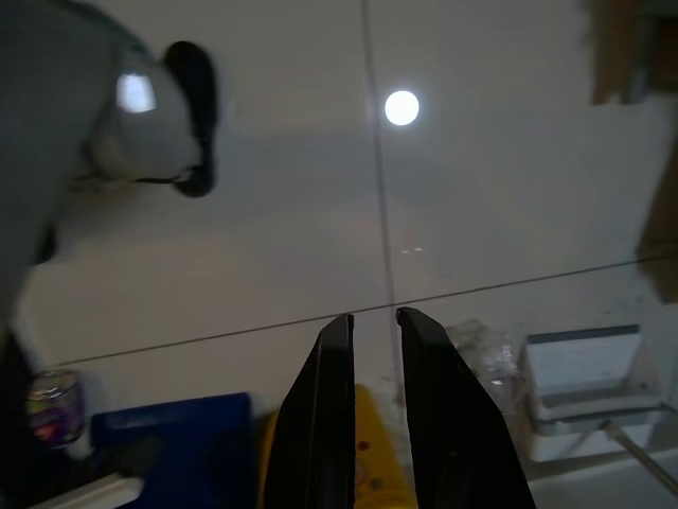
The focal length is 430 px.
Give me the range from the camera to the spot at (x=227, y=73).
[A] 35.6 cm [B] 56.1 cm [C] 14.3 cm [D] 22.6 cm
[B]
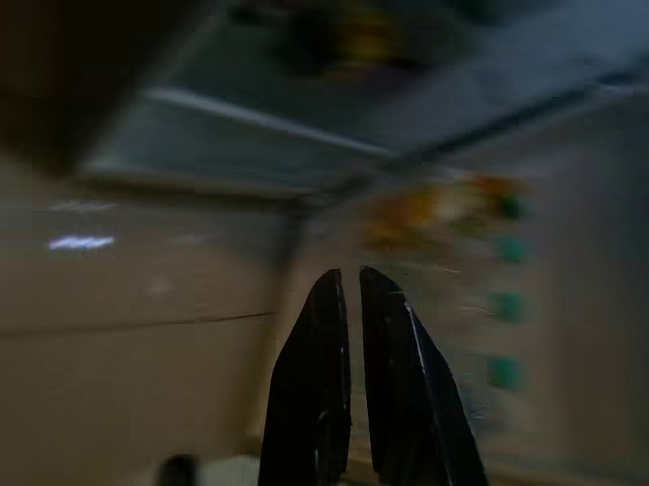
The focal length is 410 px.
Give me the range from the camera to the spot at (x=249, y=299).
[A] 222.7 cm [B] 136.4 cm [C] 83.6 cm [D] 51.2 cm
[C]
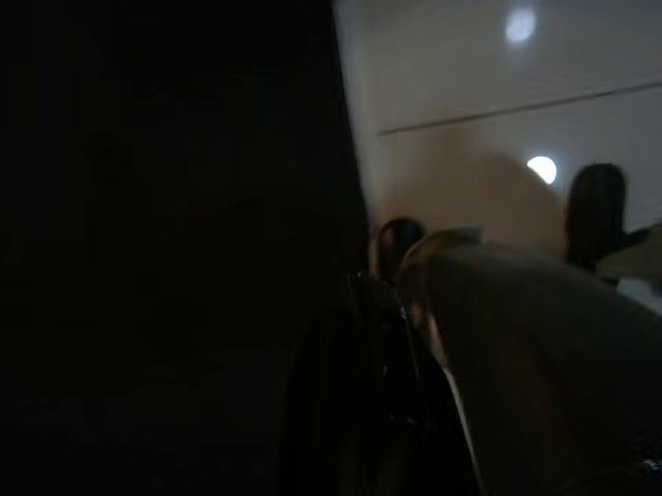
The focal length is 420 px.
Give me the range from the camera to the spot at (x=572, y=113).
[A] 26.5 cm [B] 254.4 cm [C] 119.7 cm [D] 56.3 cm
[D]
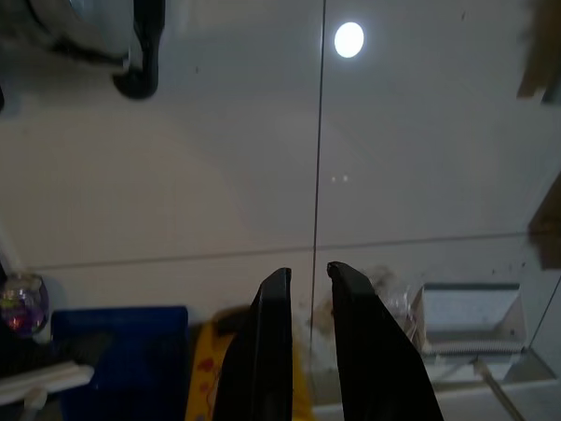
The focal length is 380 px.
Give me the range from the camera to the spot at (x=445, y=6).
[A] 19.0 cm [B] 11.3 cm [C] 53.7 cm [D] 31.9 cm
[C]
